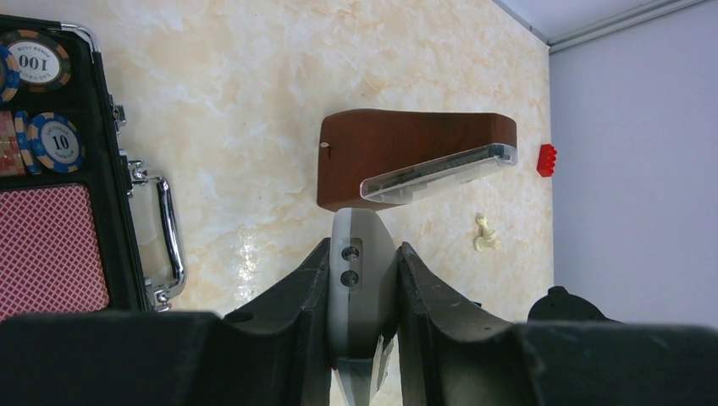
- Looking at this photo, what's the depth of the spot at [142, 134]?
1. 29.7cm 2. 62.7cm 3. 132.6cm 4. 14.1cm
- 1
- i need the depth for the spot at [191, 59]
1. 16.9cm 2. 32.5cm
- 2
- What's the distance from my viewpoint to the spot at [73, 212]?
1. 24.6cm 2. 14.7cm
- 1
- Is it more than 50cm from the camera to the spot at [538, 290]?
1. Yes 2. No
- 1
